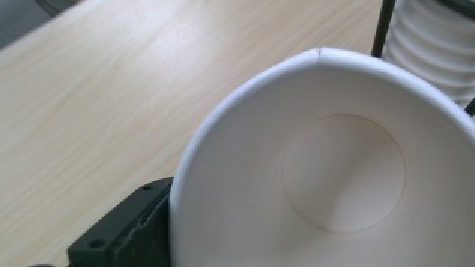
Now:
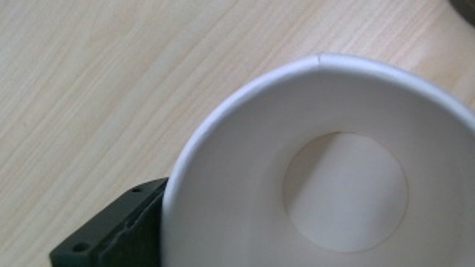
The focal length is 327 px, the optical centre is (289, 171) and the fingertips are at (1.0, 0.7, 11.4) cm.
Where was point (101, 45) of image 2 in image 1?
[118, 142]
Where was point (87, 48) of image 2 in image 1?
[107, 144]
